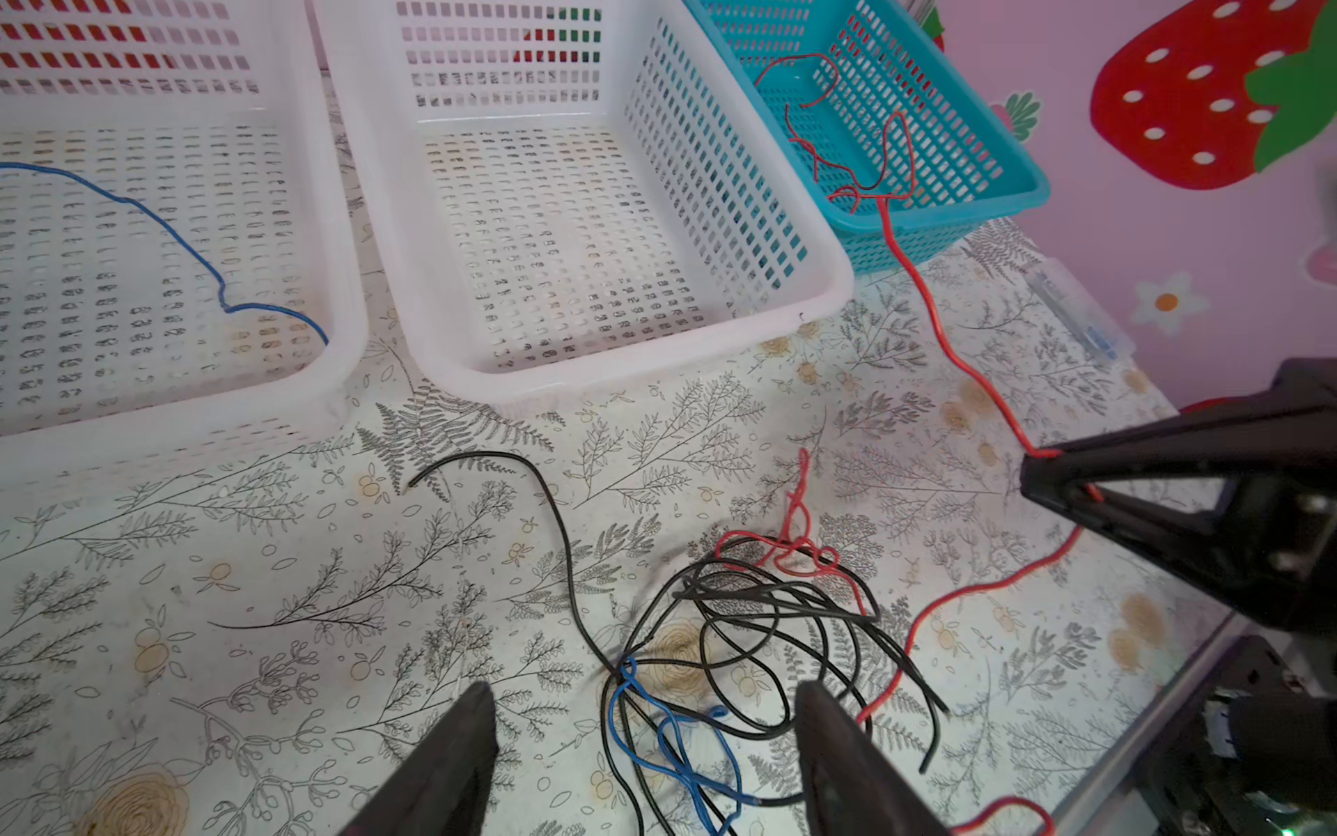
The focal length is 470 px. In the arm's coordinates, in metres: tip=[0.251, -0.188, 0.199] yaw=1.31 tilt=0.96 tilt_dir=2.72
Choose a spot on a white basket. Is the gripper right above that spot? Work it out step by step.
White basket: at (606, 239)
Spot straight below the gripper: (571, 703)
Gap right in the picture: about 0.007 m
Gap up in the picture: about 0.323 m
Picture right, in the arm's axes = (cos(yaw), sin(yaw)) = (cos(1.31), sin(1.31)) = (0.258, 0.966)
Picture up, in the arm's axes = (-sin(yaw), cos(yaw)) = (-0.966, 0.258)
Move = gap right * picture right + gap up * picture up = 0.007 * (0.258, 0.966) + 0.323 * (-0.966, 0.258) = (-0.310, 0.090) m
New position = tip + move = (0.251, -0.188) + (-0.310, 0.090) = (-0.059, -0.098) m
Distance to move = sqrt((-0.310)^2 + 0.090^2) = 0.323 m
Lined up (within 0.02 m)? 0.323 >= 0.02, so no
